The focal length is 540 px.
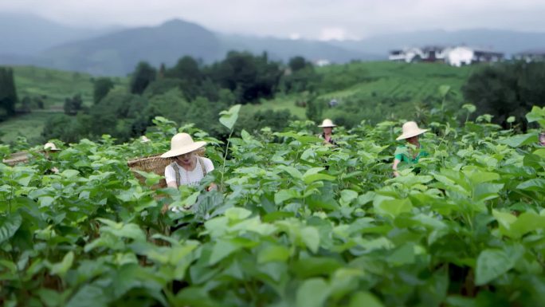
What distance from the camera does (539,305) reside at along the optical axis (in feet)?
5.56

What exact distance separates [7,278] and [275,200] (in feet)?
3.96

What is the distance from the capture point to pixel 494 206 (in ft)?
10.2

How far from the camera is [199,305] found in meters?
1.72

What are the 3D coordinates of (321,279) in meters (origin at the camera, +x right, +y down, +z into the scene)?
(0.14, 0.37, 1.59)

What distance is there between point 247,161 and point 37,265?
286 cm

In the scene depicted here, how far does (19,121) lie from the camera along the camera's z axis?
4828 cm

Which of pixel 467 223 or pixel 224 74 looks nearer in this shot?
pixel 467 223

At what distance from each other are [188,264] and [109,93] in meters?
55.1

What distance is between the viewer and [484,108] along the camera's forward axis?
24.4 meters

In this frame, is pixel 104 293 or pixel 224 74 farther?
pixel 224 74

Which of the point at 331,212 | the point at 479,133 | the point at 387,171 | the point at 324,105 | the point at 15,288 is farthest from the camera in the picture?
the point at 324,105

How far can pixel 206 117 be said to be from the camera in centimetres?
2397

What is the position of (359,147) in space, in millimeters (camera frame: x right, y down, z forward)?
(976, -62, 6078)

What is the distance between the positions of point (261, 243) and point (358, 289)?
0.40 meters

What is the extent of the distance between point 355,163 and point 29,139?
2570cm

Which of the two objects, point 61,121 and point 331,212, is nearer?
point 331,212

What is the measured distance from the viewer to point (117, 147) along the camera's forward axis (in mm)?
7633

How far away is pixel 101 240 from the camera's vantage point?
2164mm

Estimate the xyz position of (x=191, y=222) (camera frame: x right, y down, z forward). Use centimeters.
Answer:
(-41, 35, 273)

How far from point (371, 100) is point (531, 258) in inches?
1961

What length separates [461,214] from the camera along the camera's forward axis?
2443 millimetres

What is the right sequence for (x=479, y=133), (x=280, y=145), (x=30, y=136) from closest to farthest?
(x=280, y=145) < (x=479, y=133) < (x=30, y=136)
